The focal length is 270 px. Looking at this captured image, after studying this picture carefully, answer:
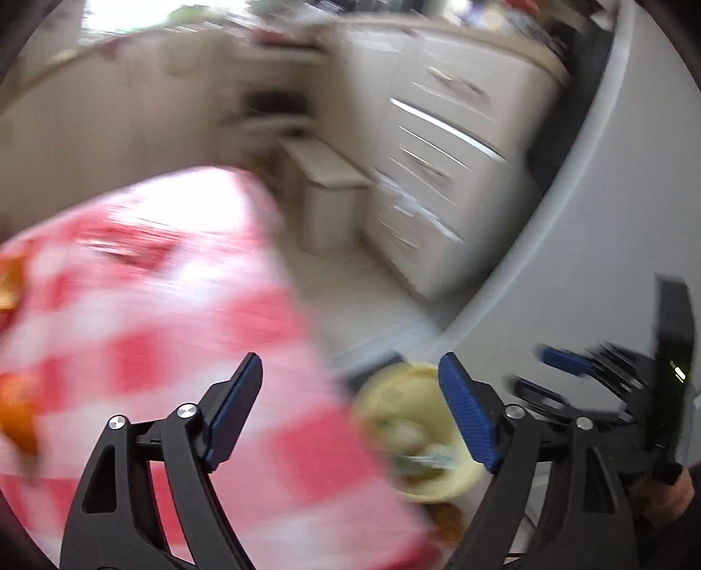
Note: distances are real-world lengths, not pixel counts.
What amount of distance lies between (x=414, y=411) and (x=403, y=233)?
1.594ft

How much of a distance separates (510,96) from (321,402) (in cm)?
58.6

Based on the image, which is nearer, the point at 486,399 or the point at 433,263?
the point at 486,399

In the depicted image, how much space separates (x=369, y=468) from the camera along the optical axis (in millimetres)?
141

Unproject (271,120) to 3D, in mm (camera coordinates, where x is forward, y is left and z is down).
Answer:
(873, 303, -642)

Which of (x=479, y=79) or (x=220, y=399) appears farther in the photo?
(x=479, y=79)

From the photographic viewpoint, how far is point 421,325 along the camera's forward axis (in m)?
0.808

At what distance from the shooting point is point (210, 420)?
0.068m

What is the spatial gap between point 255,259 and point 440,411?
409mm

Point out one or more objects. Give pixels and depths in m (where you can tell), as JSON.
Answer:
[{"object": "orange", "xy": [17, 416]}, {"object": "bowl", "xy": [446, 478], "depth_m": 0.361}]

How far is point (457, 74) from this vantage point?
426 millimetres

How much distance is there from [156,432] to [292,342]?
13.7cm

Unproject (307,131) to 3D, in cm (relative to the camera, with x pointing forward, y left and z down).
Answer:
(101.6, 18.1, -66.6)

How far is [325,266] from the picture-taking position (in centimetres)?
88.6

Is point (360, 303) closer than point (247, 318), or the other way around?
point (247, 318)

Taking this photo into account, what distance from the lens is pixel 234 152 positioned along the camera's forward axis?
0.933 meters

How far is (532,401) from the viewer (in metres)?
0.154

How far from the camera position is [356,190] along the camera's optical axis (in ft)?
2.669
